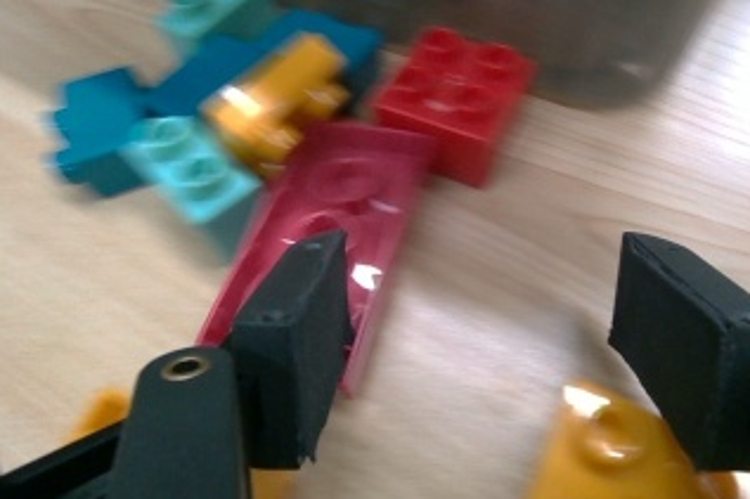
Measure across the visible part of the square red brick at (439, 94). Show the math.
Real span ≈ 3.1 cm
Edge pixels: (399, 76), (511, 126)
Span in the image = sqrt((511 - 399)^2 + (126 - 76)^2) = 123 px
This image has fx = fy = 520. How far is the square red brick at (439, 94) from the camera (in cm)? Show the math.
Depth = focal length * real span / span in the image = 520 * 3.1 / 123 = 13.1 cm
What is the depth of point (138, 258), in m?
0.127
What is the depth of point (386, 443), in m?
0.103
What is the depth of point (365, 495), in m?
0.098
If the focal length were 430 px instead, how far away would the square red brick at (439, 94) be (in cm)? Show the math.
Depth = focal length * real span / span in the image = 430 * 3.1 / 123 = 10.8 cm
